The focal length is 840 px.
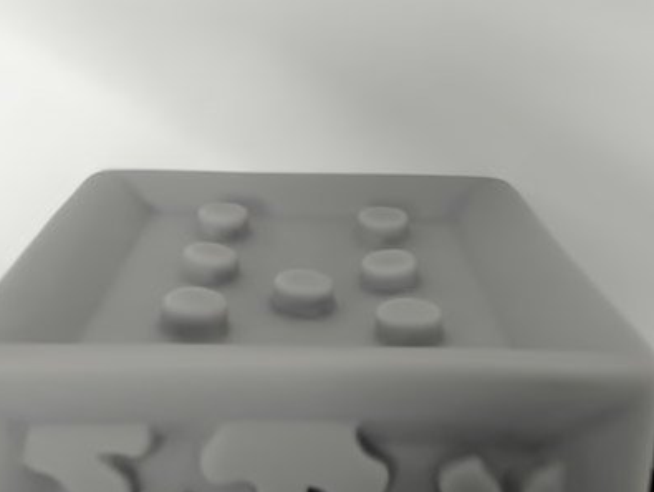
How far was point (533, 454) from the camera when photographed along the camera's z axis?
0.070 m

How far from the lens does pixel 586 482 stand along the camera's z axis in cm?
7.1

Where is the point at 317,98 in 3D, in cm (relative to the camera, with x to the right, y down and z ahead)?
(-0.1, -1.9, 10.7)

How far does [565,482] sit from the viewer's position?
0.071 meters

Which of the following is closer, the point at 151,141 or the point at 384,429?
the point at 384,429

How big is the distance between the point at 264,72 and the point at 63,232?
1.29 inches

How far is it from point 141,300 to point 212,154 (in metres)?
0.034

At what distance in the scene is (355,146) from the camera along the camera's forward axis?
10.9 cm

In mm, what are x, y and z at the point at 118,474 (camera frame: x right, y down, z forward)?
(-17, 18, 67)

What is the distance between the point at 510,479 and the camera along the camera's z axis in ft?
0.232

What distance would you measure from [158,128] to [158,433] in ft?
0.168

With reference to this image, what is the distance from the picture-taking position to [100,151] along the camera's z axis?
108 millimetres

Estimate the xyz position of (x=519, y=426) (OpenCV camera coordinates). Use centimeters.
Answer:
(1.5, 1.4, 6.9)

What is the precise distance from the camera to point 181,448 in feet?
0.221

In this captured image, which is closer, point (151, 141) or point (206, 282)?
point (206, 282)

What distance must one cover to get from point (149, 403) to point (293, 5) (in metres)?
0.057

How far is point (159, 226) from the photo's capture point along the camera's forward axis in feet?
0.322

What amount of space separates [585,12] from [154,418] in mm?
72

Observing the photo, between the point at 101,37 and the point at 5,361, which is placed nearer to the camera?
the point at 5,361

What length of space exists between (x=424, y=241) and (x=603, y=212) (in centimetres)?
2.9

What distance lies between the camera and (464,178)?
0.110m
